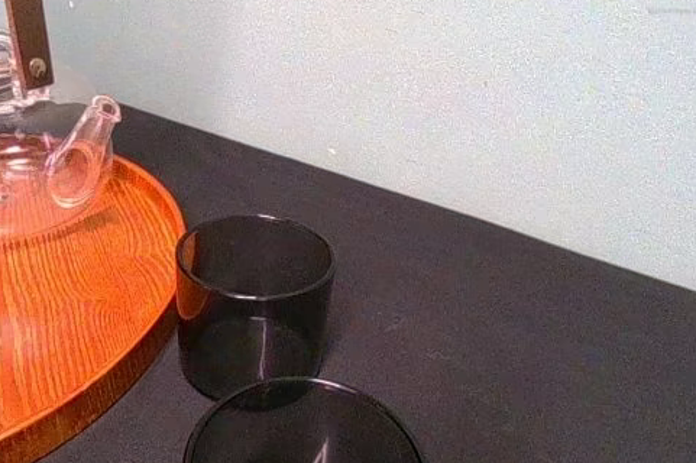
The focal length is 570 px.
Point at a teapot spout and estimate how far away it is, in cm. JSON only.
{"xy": [75, 164], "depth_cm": 30.8}
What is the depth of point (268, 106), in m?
0.467
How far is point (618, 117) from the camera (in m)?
0.338
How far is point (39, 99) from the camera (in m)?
0.300
